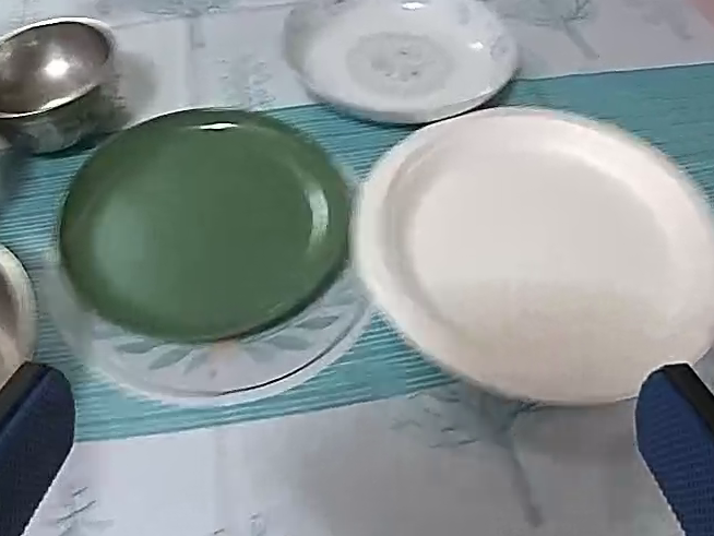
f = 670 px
Prompt: If the photo were rotated a quarter turn counterclockwise, would the white plate @ (532, 249) end up nearer the bottom or top?
Response: top

Prompt: To push the green plate @ (204, 224) off the nearer of the photo's left and right edges, which side of it do I poke, left or right?
Response: right

Prompt: If a hook dragged the white plate @ (532, 249) horizontally until it reached the nearer side edge of the picture, would it move left or right?
Response: right

